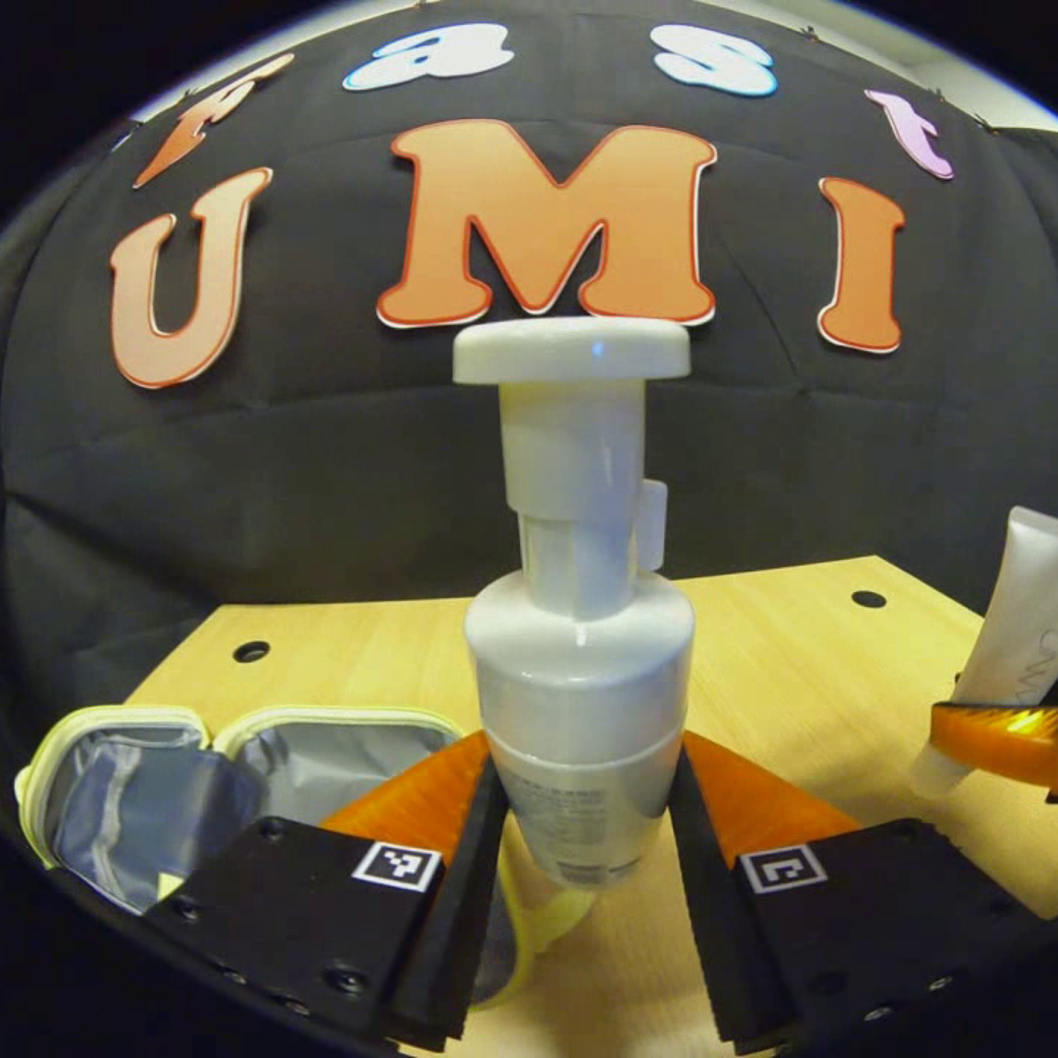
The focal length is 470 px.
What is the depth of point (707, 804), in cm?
9.5
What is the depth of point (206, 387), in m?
0.412
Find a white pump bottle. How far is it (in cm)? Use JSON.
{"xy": [578, 647], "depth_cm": 8.3}
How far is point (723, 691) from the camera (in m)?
0.450
